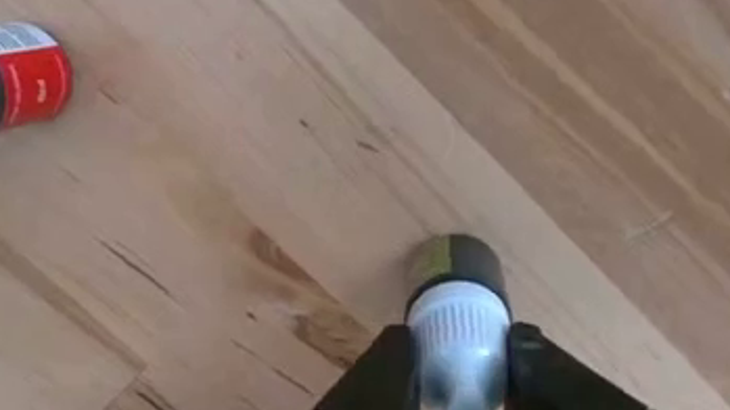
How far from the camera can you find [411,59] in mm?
124

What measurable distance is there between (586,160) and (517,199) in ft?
0.048

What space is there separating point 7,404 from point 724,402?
16.2 centimetres

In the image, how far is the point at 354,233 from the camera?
0.444 feet

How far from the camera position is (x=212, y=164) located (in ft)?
0.448

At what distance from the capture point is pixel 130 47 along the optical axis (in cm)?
13.2

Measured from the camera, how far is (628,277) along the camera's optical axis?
128mm

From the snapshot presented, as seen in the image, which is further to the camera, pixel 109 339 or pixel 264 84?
pixel 109 339

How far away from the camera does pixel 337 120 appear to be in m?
0.129

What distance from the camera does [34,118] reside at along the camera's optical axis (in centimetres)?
12.7

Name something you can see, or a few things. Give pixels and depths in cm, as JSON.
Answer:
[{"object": "red label", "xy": [34, 76], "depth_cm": 12.3}]

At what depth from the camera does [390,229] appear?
0.439 feet

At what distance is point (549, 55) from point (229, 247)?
0.240ft

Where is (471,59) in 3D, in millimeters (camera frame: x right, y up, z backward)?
(19, 26, -122)

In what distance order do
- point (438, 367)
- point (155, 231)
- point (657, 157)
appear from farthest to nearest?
point (155, 231) > point (657, 157) > point (438, 367)

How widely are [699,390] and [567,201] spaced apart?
0.160ft

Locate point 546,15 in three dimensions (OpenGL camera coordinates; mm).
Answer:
(32, 33, -117)
